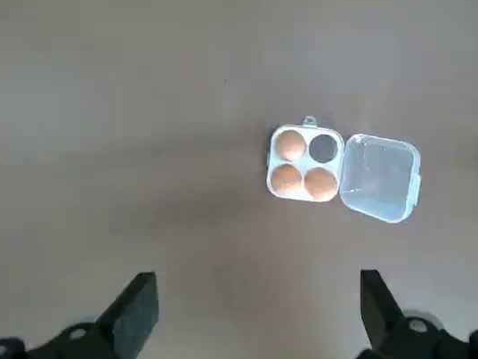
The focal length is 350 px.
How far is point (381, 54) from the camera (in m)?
0.478
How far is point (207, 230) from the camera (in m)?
0.517
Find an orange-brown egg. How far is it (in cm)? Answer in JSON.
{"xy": [286, 176], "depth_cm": 46.7}
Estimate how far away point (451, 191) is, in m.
0.507
